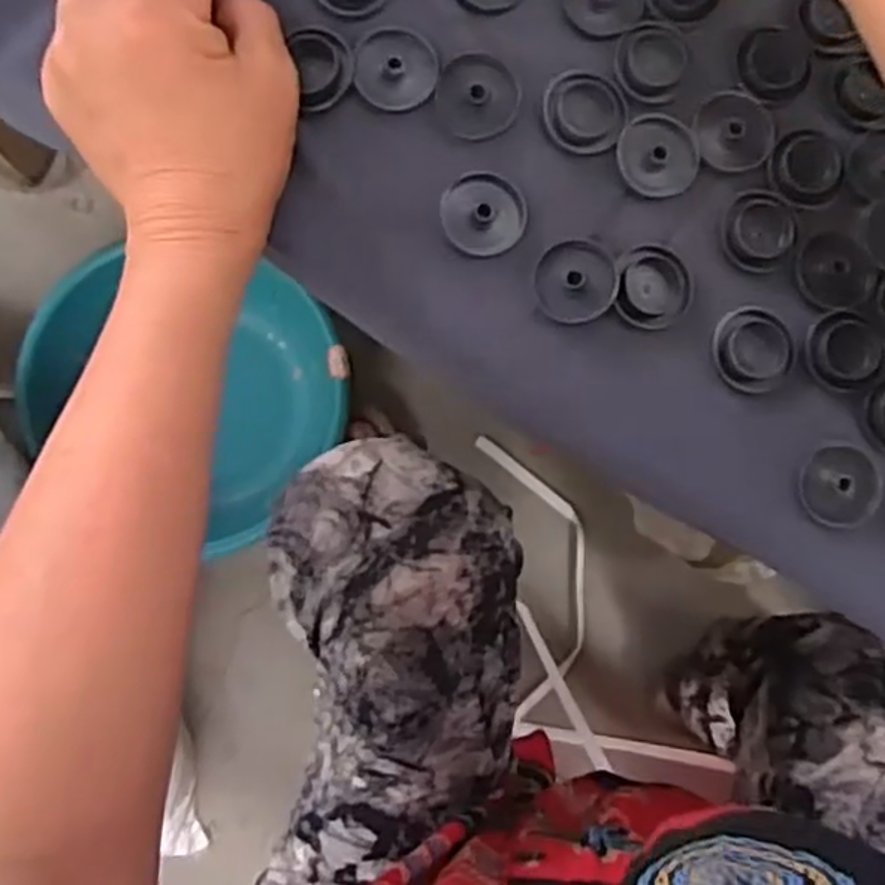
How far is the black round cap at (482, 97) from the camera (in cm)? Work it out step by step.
Edge pixels: (434, 99), (520, 99)
True size: about 3.4 cm
Apparent size = 520 - 434 = 86 px
Focal length: about 930 px
Distance = focal length * true size / apparent size = 930 * 3.4 / 86 = 36.8 cm
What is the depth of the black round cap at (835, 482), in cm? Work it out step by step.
Edge pixels: (798, 486), (882, 486)
True size: about 3.4 cm
Apparent size = 882 - 798 = 84 px
Distance = focal length * true size / apparent size = 930 * 3.4 / 84 = 37.6 cm
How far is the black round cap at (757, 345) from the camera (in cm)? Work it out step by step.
Edge pixels: (752, 307), (752, 394)
True size: about 3.4 cm
Apparent size = 394 - 307 = 87 px
Distance = focal length * true size / apparent size = 930 * 3.4 / 87 = 36.3 cm
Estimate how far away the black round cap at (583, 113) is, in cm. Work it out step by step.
Edge pixels: (582, 72), (582, 155)
True size: about 3.3 cm
Apparent size = 155 - 72 = 83 px
Distance = focal length * true size / apparent size = 930 * 3.3 / 83 = 37.0 cm
